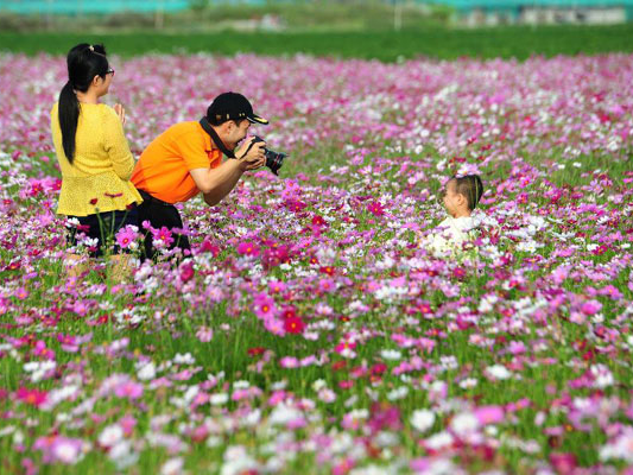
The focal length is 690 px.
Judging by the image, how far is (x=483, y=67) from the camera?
18684 millimetres

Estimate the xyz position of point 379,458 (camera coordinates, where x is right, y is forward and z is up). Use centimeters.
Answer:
(21, 234, -75)

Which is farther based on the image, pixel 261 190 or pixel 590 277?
pixel 261 190

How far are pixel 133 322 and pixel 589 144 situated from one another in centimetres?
661

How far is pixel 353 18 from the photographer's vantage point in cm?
7730

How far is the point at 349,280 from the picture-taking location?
141 inches

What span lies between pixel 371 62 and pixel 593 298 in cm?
1937

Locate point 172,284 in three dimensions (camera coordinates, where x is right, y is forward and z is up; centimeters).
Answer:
(-76, 365, -25)

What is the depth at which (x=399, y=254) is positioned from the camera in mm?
4236

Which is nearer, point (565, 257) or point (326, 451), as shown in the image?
point (326, 451)

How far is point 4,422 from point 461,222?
321 cm

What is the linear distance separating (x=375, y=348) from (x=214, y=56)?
25.1 meters

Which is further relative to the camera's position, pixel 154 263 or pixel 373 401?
pixel 154 263

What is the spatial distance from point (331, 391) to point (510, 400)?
75 cm

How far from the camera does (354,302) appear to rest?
365cm

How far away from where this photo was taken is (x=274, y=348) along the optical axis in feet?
11.2

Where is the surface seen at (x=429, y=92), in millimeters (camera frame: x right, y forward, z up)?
(2204, 13459, 2842)

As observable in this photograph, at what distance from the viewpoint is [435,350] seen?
3.26 metres

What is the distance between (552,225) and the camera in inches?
210

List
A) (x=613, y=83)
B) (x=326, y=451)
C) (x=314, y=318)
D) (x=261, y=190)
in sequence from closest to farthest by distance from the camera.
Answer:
1. (x=326, y=451)
2. (x=314, y=318)
3. (x=261, y=190)
4. (x=613, y=83)

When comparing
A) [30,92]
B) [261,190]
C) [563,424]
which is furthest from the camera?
[30,92]

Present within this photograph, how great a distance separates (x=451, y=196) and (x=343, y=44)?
2641cm

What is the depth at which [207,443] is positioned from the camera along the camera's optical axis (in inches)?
101
